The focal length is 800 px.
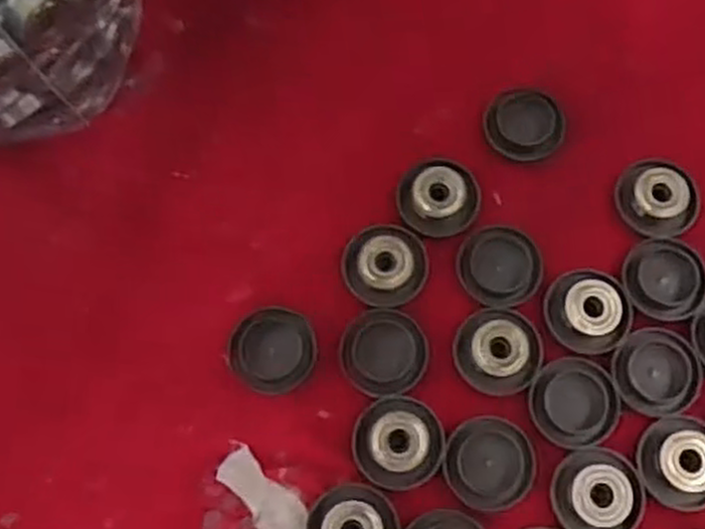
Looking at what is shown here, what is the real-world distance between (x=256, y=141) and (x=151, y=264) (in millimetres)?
67

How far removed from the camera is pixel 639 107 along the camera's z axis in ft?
1.117

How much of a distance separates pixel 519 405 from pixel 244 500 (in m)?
0.108

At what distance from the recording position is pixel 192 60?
0.348 m

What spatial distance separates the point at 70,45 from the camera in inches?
11.83

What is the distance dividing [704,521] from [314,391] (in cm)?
15.1

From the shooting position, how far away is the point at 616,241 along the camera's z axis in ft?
1.038

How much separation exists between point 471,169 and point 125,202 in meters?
0.142

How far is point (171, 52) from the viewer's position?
0.351 metres

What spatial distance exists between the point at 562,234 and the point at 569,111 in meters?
0.059

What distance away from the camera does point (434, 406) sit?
29.7 centimetres

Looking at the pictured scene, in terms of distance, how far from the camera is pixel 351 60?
1.142ft

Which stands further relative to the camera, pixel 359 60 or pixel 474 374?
pixel 359 60

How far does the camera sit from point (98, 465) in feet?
1.002

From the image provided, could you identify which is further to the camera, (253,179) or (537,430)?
(253,179)

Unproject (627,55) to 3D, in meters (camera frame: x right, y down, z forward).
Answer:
(0.122, -0.093, 0.348)

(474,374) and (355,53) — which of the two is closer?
(474,374)

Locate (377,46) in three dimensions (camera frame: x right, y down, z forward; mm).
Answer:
(11, -96, 349)

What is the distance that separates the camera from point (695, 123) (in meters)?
0.335

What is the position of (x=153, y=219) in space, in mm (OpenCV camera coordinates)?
(-80, -18, 326)

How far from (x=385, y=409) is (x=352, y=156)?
108 millimetres
